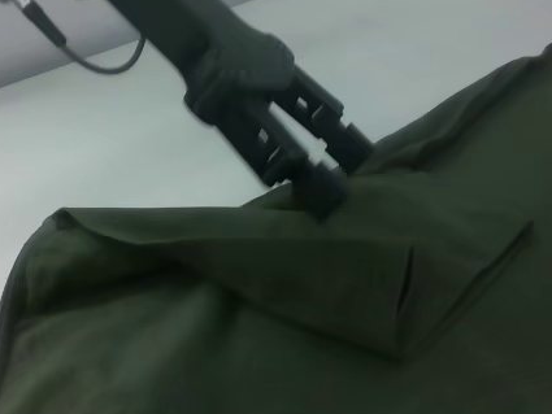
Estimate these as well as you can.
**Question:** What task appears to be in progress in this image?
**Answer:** A robot appears to be handling or folding a piece of cloth.

**Question:** So is the spot at (351, 42) further from the camera than 30 cm, would you say?
**Answer:** Yes.

**Question:** the spot at (294, 352) further than 20 cm from cam
**Answer:** Yes.

**Question:** So how much further back is the spot at (422, 262) than the spot at (431, 402), then in centimetres? Number only.
**Answer:** 7.7

**Question:** distance from the spot at (351, 182) to the shirt at (235, 382) in centimetres? Number only.
**Answer:** 16.7

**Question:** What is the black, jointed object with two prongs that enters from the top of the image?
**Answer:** A robotic gripper

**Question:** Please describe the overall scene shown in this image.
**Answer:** A black two-fingered robotic gripper, with a cable visible near the top left, extends over a piece of dark green fabric. The fabric is folded and creased, and it lies on a plain, pale surface. The image is dim and somewhat blurred.

